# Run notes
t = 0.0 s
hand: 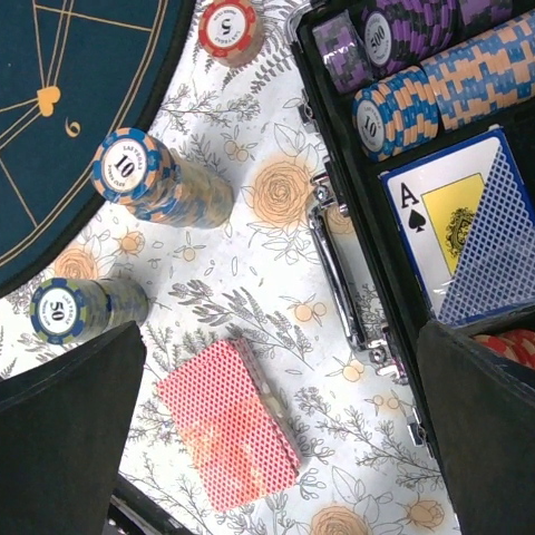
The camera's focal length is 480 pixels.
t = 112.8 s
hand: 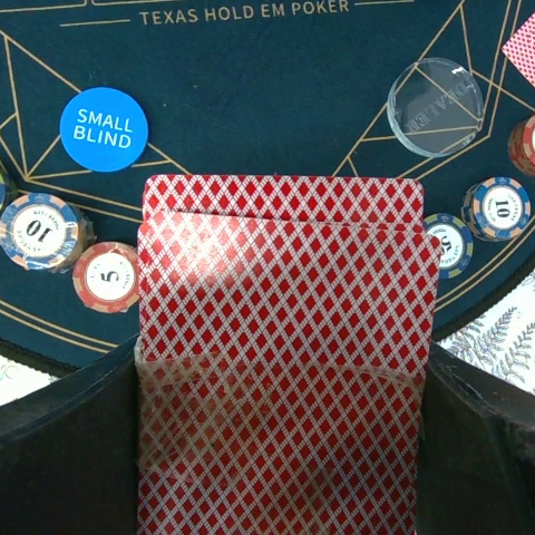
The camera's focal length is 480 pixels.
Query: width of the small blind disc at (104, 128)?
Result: about 2.0 in
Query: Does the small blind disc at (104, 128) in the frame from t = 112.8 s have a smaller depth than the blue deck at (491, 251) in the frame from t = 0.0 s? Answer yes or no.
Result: no
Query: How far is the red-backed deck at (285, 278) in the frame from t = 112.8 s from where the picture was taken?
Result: about 4.1 in
